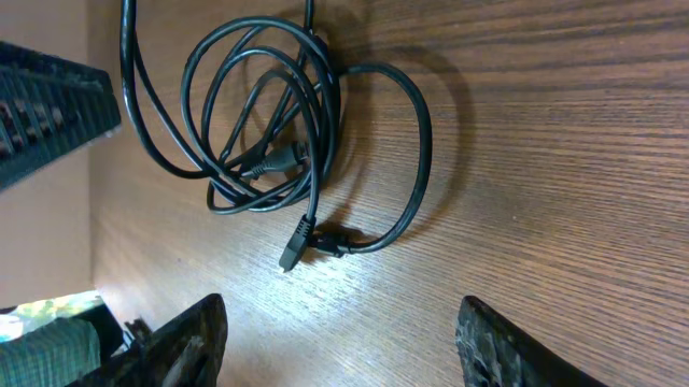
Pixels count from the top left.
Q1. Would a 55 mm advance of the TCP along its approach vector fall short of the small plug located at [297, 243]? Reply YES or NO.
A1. YES

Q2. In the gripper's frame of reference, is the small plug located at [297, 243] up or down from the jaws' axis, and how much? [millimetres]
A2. down: 54 mm

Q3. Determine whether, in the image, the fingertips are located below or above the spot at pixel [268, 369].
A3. above

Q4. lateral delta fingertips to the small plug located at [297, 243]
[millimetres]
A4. left: 29 mm

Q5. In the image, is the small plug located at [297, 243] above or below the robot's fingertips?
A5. above

